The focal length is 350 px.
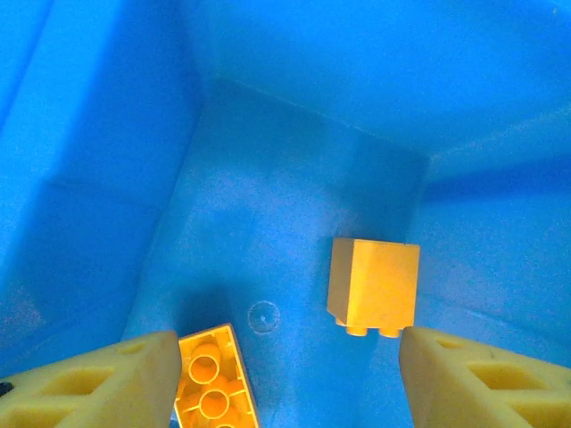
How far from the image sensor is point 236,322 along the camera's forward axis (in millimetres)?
174

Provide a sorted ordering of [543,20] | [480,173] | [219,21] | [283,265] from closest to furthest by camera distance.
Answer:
[543,20]
[219,21]
[480,173]
[283,265]

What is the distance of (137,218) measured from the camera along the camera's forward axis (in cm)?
12.9

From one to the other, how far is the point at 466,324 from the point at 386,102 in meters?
0.096

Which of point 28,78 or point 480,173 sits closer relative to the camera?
point 28,78

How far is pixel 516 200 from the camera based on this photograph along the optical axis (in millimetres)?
130

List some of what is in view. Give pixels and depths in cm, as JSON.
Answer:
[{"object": "blue tray", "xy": [89, 133], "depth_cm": 7.3}]

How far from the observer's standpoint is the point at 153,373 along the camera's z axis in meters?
0.078

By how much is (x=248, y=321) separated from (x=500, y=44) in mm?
151

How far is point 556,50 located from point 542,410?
0.301ft

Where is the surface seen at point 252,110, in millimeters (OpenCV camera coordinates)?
(-18, -54, 179)

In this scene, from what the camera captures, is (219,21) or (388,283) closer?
(219,21)

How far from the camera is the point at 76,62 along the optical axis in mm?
65

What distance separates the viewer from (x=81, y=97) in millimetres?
65

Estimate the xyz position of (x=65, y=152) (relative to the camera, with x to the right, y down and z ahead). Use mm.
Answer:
(-43, -12, 66)

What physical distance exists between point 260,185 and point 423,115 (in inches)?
3.27

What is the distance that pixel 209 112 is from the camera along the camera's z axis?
17.6 cm

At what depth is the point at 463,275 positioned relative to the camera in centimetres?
14.5
